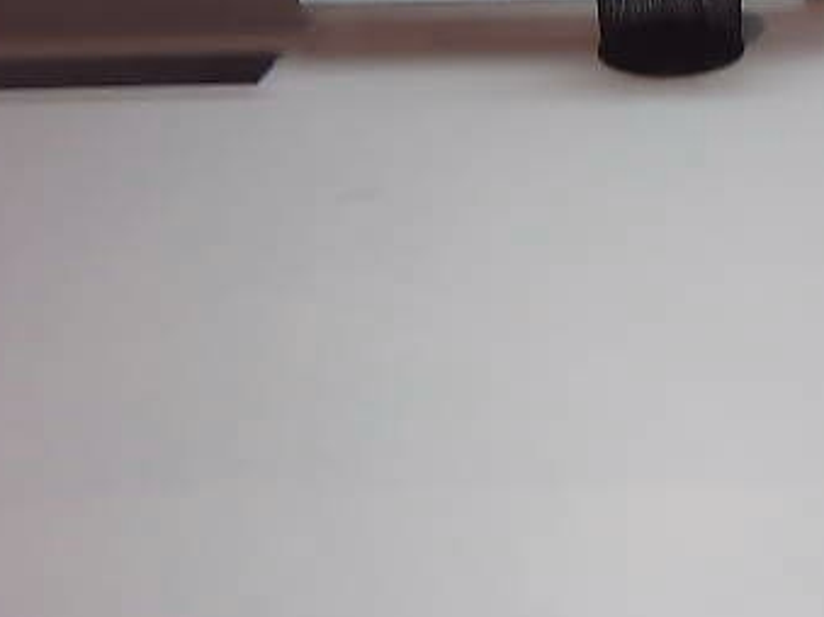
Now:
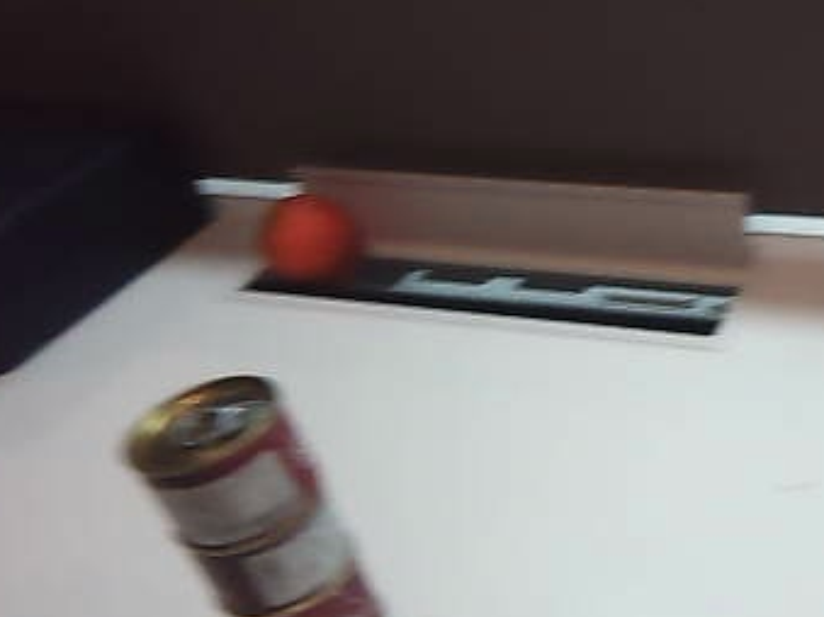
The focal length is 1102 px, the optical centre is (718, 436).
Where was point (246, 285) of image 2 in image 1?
out of view
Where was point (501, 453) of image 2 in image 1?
out of view
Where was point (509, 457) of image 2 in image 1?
out of view
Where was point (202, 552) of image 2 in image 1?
out of view
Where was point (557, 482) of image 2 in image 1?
[44, 220]
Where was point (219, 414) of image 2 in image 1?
out of view
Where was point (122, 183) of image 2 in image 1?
out of view
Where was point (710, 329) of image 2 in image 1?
[255, 80]
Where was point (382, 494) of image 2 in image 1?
out of view
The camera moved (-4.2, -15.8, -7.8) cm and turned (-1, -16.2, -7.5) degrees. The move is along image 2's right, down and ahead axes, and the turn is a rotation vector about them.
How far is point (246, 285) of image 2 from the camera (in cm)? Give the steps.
Match in image 1: out of view, so can't triangulate
Depth: about 83.9 cm
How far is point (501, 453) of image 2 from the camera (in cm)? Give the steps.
Match in image 1: out of view, so can't triangulate
Depth: about 64.9 cm
